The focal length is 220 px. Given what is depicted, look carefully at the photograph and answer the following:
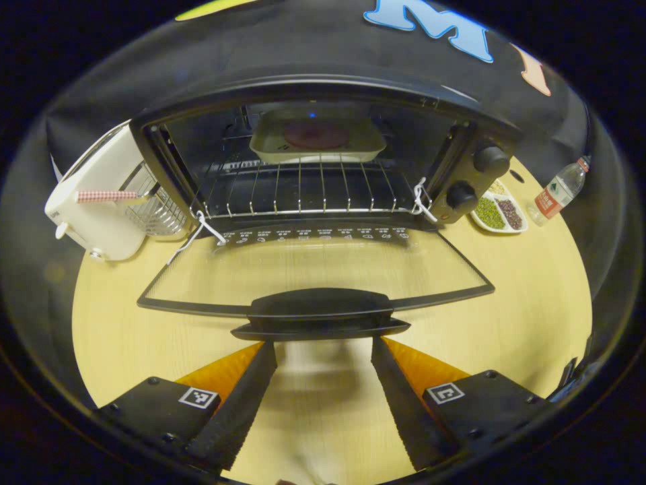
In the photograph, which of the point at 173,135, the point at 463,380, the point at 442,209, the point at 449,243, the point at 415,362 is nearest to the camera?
the point at 463,380

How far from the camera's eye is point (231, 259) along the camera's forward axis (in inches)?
9.28

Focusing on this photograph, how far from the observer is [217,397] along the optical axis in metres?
0.060

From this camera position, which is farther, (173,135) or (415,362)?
(173,135)

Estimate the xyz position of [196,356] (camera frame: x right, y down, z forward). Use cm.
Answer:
(-13.7, 13.9, 17.2)

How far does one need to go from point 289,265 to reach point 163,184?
0.168 metres

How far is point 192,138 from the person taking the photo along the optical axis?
166 mm

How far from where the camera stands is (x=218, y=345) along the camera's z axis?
0.599ft

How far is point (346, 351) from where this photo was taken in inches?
7.23

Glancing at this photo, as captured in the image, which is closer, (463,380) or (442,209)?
(463,380)

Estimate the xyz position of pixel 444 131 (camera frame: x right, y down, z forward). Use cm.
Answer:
(11.0, -11.4, 14.6)

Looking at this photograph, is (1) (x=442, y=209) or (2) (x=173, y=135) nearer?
(2) (x=173, y=135)

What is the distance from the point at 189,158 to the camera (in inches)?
6.59

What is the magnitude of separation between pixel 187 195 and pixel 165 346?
0.200 meters

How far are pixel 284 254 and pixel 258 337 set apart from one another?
130 millimetres

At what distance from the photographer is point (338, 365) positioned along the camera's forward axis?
176mm

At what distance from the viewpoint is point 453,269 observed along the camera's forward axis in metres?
0.233

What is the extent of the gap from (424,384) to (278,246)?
0.698 ft

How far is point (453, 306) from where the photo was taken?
0.686ft

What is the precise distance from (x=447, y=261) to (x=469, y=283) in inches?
1.78

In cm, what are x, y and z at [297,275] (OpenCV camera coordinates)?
(-2.7, 4.1, 22.7)

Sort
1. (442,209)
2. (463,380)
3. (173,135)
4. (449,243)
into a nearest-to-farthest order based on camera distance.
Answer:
(463,380), (173,135), (442,209), (449,243)

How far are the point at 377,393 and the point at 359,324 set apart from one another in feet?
0.389
